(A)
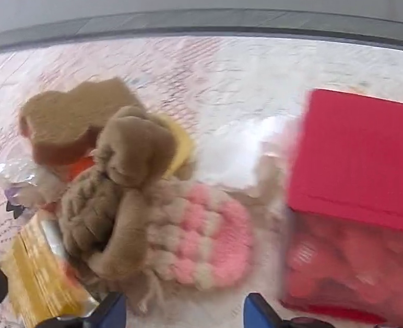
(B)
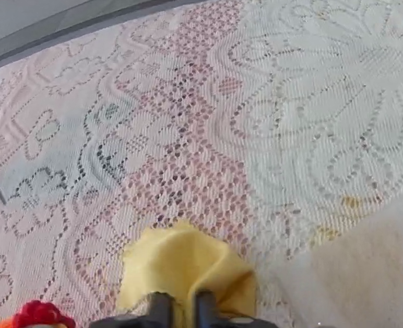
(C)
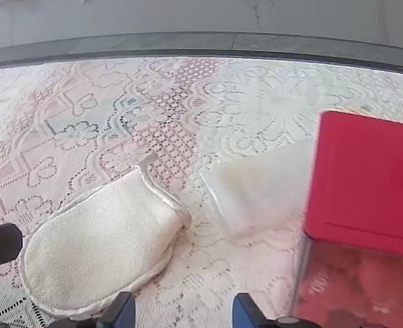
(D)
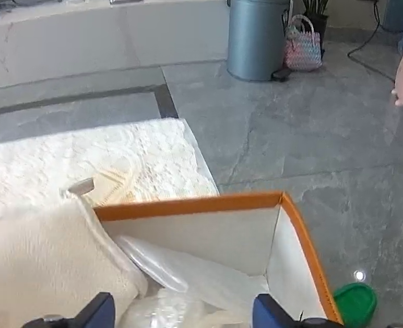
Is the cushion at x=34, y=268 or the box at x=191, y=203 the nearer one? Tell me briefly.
The cushion, by the look of it.
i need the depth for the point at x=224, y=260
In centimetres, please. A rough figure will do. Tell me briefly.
Close to 36 centimeters.
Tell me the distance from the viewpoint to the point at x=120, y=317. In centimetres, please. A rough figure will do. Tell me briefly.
Maybe 26 centimeters.
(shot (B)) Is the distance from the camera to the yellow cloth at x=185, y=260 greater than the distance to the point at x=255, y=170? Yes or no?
no
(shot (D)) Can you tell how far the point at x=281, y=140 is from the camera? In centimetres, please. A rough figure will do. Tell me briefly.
Close to 133 centimeters.
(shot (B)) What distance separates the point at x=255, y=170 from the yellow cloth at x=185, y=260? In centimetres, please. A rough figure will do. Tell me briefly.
That's roughly 9 centimeters.
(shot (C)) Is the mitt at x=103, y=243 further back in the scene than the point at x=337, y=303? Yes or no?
yes
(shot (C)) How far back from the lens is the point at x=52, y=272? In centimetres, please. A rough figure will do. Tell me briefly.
Maybe 32 centimeters.
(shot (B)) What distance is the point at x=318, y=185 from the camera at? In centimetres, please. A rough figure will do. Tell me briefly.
The point at x=318, y=185 sits about 20 centimeters away.
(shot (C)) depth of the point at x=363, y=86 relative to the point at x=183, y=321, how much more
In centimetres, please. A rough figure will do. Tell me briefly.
Around 24 centimeters, I think.
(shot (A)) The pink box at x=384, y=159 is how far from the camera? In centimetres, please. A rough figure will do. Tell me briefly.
22 centimeters.
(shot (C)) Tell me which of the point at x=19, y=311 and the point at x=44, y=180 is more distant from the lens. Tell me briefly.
I think the point at x=44, y=180.
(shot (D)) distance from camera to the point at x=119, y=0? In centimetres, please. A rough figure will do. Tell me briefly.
Its depth is about 158 centimeters.
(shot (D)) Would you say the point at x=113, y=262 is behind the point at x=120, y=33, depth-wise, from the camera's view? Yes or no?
no
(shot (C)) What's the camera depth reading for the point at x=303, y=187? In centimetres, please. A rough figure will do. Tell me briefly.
Its depth is about 36 centimeters.
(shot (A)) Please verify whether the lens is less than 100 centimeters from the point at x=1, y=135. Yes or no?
yes
